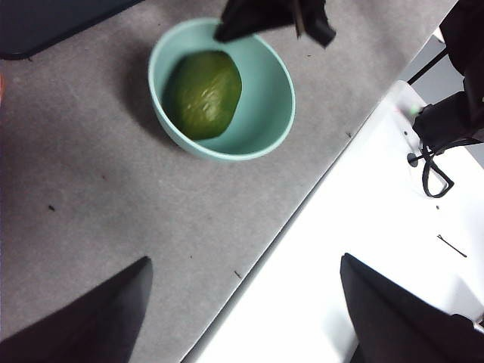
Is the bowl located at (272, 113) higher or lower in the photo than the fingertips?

In the photo, the bowl located at (272, 113) appears higher than the fingertips.

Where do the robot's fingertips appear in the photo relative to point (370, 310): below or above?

In the photo, the robot's fingertips are above point (370, 310).

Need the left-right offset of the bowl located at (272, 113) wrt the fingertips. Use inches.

Just about 0.9in to the right.

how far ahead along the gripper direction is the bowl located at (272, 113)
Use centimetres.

21.1cm in the pointing direction.

